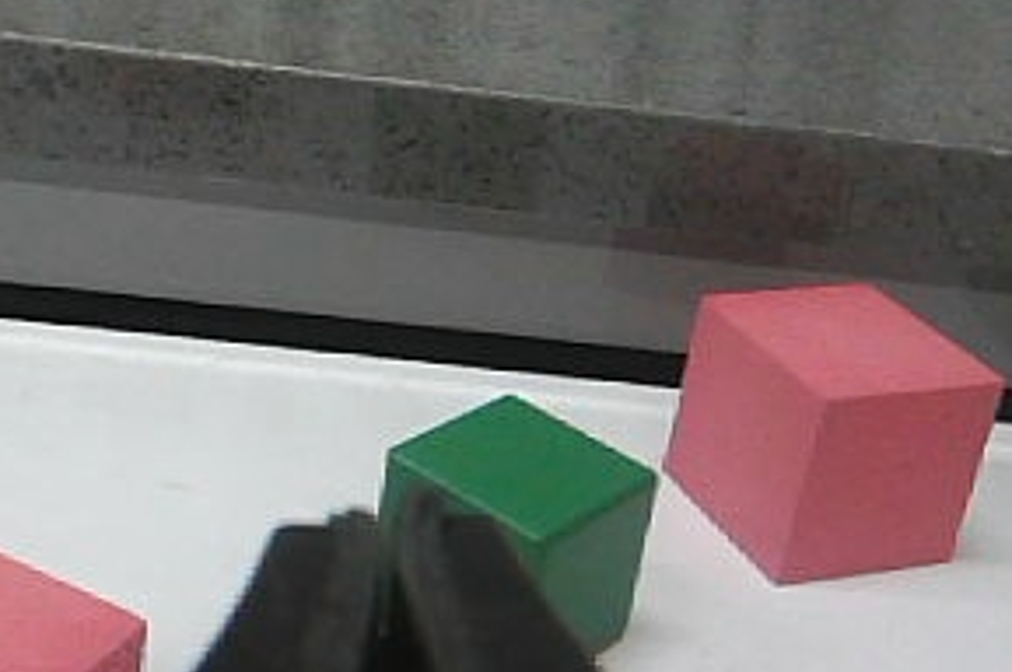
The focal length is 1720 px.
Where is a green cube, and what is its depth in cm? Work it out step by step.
Location: (569, 502)
Edge pixels: (410, 439), (635, 568)
Size in the image = sqrt((635 - 410)^2 + (568 - 439)^2) = 259 px
Actual size: about 6.3 cm
Depth = focal length * actual size / size in the image = 1720 * 6.3 / 259 = 41.8 cm
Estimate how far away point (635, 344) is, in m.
0.570
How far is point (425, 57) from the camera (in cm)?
54.3
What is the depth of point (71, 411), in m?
0.507
